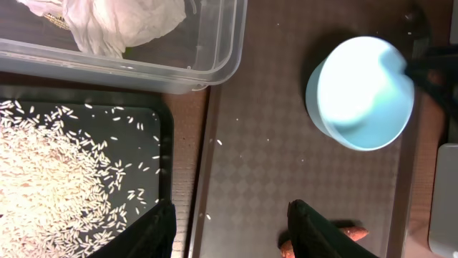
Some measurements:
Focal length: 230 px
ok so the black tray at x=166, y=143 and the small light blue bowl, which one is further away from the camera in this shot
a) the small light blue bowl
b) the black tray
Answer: a
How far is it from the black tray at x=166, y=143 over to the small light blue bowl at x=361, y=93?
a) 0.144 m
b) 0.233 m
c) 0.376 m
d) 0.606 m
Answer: b
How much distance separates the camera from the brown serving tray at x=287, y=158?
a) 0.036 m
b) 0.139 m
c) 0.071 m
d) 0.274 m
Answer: d
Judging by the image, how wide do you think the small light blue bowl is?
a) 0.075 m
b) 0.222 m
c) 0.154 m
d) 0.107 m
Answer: d
